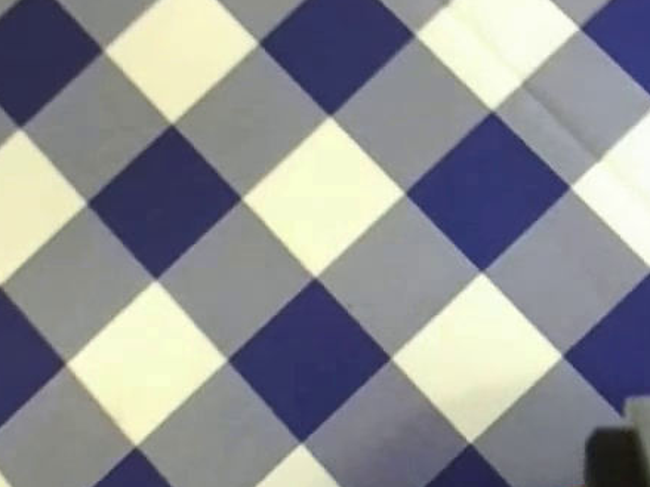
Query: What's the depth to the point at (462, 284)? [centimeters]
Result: Close to 37.8 centimeters.
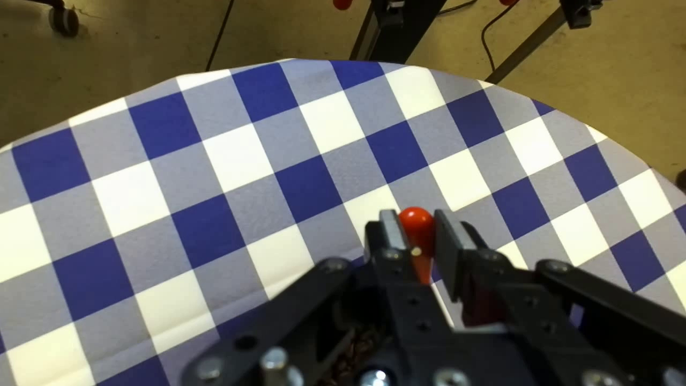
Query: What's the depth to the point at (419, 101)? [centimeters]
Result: Close to 33.9 centimeters.
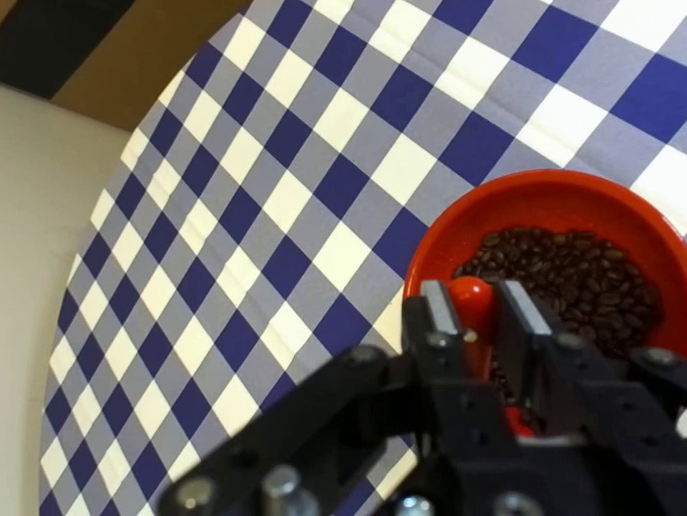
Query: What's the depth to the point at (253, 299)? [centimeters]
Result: Close to 48.1 centimeters.
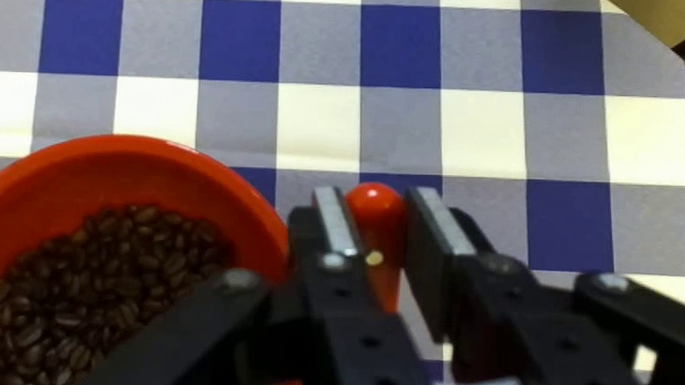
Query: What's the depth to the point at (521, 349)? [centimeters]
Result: Close to 10.3 centimeters.
